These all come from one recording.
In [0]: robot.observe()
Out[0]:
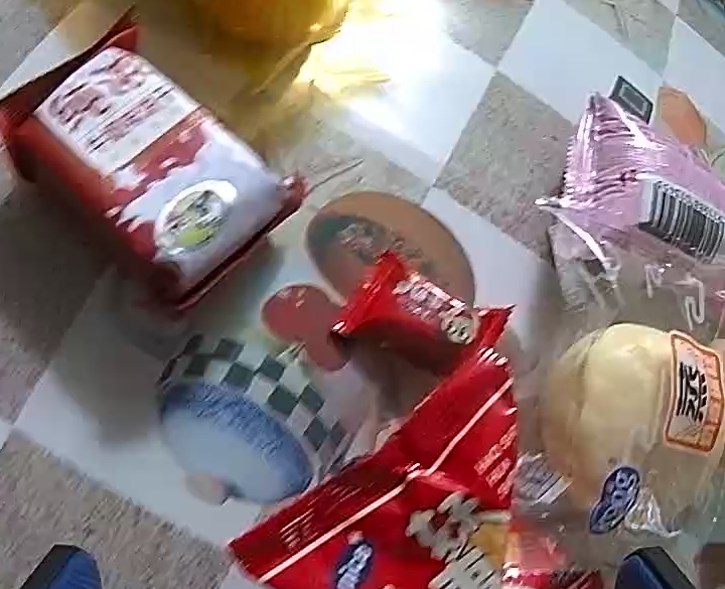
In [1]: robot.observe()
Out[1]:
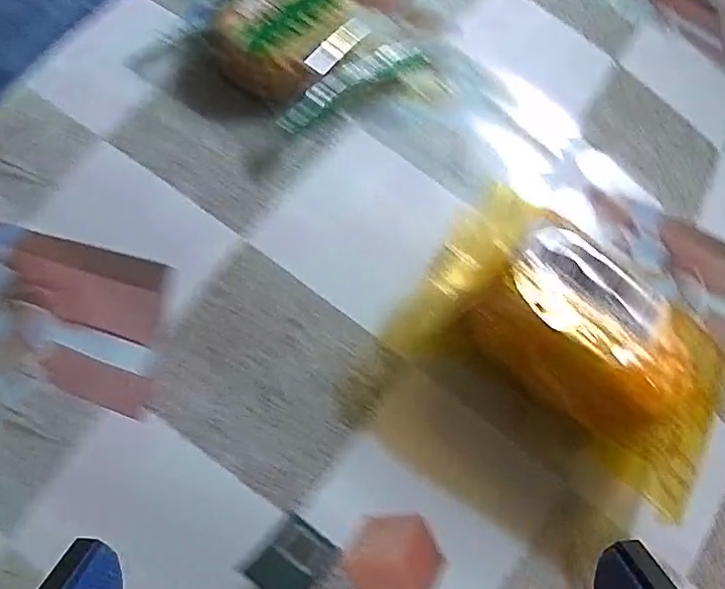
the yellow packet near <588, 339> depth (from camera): 6.7 in
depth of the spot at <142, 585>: 6.3 in
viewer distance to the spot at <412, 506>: 7.1 in
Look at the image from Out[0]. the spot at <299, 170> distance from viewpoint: 7.0 in
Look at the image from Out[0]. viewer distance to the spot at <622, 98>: 9.0 in
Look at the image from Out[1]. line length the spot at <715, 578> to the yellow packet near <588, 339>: 4.7 in
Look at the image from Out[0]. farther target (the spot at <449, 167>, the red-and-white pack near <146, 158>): the spot at <449, 167>
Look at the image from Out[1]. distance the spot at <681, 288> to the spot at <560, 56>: 4.5 in
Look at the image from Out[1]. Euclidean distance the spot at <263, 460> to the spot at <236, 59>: 5.4 in
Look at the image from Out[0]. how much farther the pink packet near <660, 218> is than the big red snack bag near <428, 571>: 2.1 in
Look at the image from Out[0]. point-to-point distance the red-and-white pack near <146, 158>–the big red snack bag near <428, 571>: 4.4 in
